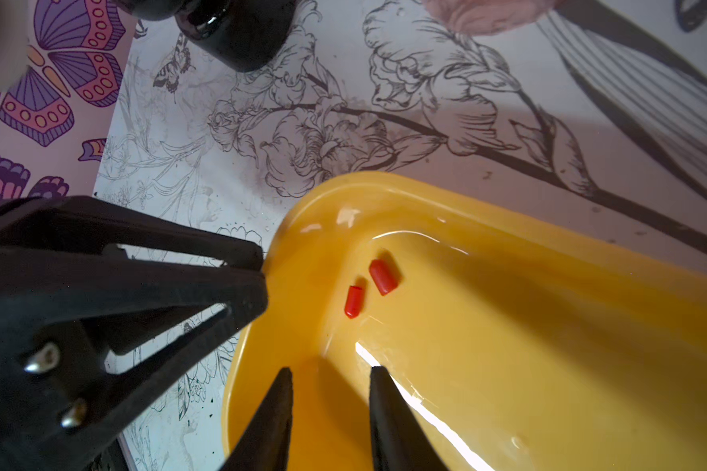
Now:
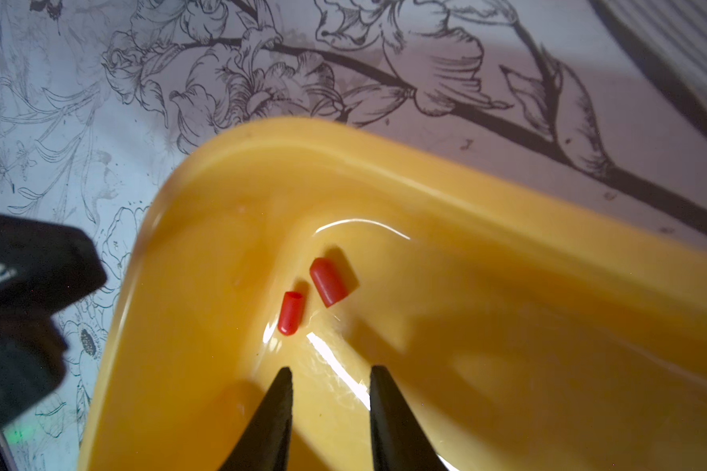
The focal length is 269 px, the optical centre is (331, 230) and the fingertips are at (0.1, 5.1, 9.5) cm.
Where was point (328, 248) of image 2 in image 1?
[381, 252]
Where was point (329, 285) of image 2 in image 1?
[384, 279]
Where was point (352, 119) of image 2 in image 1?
[401, 159]
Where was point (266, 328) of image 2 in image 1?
[335, 314]
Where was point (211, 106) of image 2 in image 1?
[292, 152]
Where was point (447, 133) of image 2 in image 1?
[473, 167]
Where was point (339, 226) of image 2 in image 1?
[389, 236]
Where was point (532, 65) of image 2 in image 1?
[533, 119]
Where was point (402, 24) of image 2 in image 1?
[436, 92]
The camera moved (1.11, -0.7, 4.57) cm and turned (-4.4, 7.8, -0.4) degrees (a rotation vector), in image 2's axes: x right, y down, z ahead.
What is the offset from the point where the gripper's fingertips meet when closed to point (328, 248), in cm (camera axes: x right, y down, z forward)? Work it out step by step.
In image 1: (381, 252)
Lens distortion: small
Corrected for the turn = (381, 252) rotated by (4.4, -7.8, 0.4) degrees = (344, 231)
Shift in y = 231 − 248 = -17 px
Pixels from centre = 231 − 230 = 1 px
Depth = (focal length × move down − pixels from centre × move ahead) ÷ shift = (269 × (-0.7) − 1 × 4.57) ÷ (-17) = (-188.3 − 4.57) ÷ (-17) = -192.87 ÷ (-17) = 11.3 cm
Right of the camera = (x − centre x) × depth ÷ focal length = (328 − 331) × 11.3 ÷ 269 = -0.1 cm
Down from the camera = (y − centre y) × depth ÷ focal length = (248 − 230) × 11.3 ÷ 269 = 0.8 cm
From the fingertips = (right, down, depth) − fingertips = (-0.1, 0.8, 11.3) − (0.1, 5.1, 9.5) = (-0.2, -4.3, 1.8) cm
Would the fingertips close on that exact spot? no
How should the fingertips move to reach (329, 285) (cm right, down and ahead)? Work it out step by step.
In image 1: (384, 279)
Lens distortion: small
Corrected for the turn = (384, 279) rotated by (4.4, -7.8, 0.4) degrees = (346, 257)
Shift in y = 257 − 285 = -28 px
Pixels from centre = 257 − 230 = 27 px
Depth = (focal length × move down − pixels from centre × move ahead) ÷ shift = (269 × (-0.7) − 27 × 4.57) ÷ (-28) = (-188.3 − 123.39) ÷ (-28) = -311.69 ÷ (-28) = 11.1 cm
Right of the camera ≈ -0.1 cm
Down from the camera ≈ 2.1 cm
From the fingertips = (right, down, depth) − fingertips = (-0.1, 2.1, 11.1) − (0.1, 5.1, 9.5) = (-0.2, -3.0, 1.6) cm
Would the fingertips close on that exact spot? no
